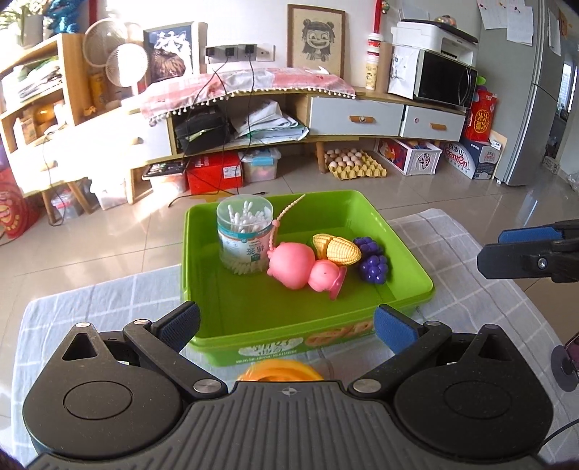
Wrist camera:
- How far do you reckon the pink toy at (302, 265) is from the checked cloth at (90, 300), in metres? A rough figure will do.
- Roughly 0.29m
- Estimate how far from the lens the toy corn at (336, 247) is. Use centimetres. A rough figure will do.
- Roughly 32cm
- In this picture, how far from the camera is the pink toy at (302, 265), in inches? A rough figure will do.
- Roughly 12in
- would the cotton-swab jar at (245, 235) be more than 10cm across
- No
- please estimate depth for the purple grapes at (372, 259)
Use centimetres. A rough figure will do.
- Roughly 32cm
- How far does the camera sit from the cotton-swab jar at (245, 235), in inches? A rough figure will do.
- Roughly 12in
